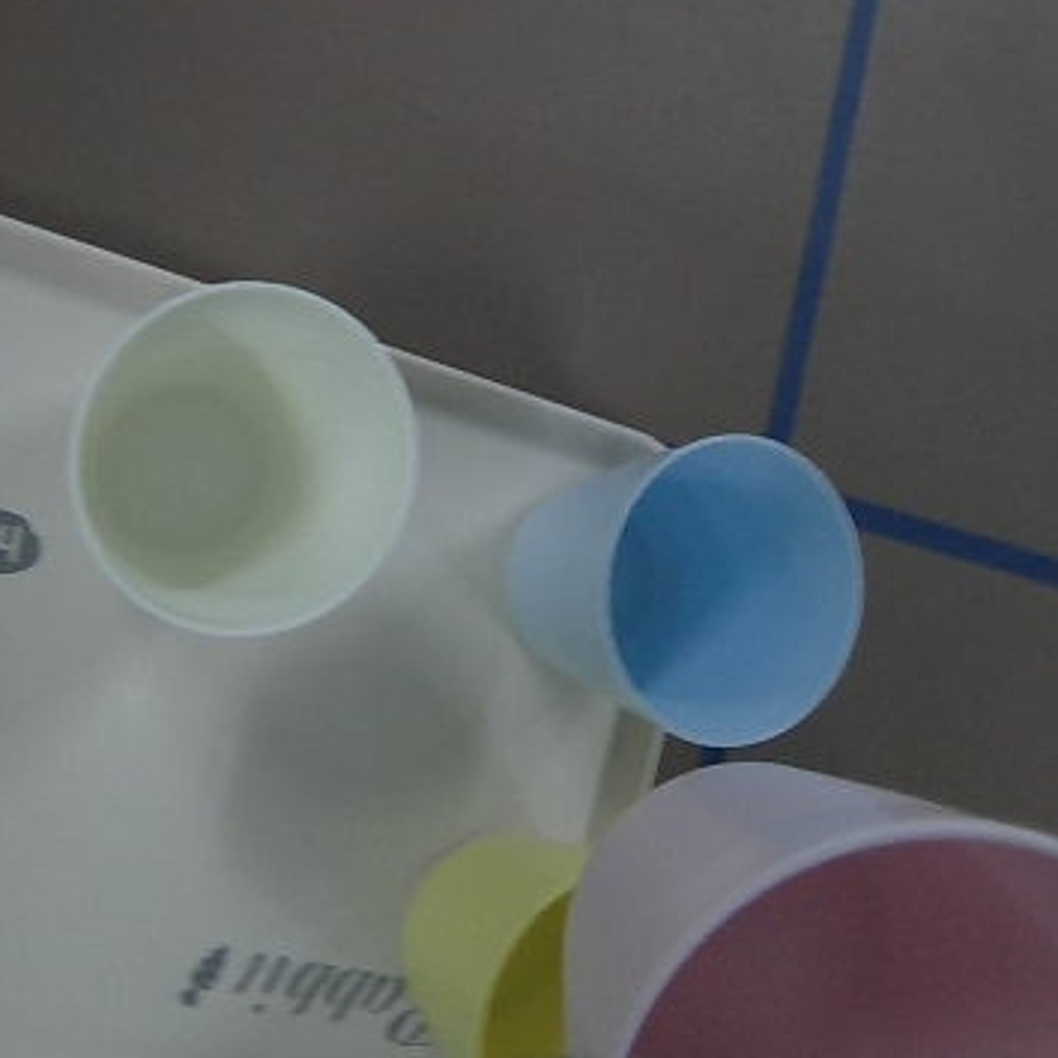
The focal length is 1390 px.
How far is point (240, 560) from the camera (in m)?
0.370
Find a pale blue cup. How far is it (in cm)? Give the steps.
Pixel: (688, 581)
Endpoints: (538, 654), (859, 547)
Span in pixels = √((859 - 538)² + (654 - 547)²) = 338 px
Physical span ≈ 9.6 cm
Distance from the camera = focal length · physical span / span in pixels = 1390 · 9.6 / 338 = 39.5 cm
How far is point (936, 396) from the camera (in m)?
0.523
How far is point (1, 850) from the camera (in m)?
0.374
